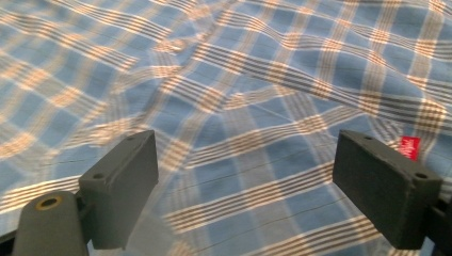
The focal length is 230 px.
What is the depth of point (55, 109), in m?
0.168
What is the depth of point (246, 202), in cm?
13.5
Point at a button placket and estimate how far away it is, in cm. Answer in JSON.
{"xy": [213, 80], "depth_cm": 17.5}
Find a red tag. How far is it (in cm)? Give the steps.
Pixel: (409, 147)
Edge pixels: (398, 146), (419, 149)
Apparent span = sqrt((419 - 398)^2 + (149 - 146)^2) = 21 px
Actual span: about 1.3 cm
Depth = focal length * actual span / apparent span = 230 * 1.3 / 21 = 14.2 cm
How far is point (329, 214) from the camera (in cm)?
12.9
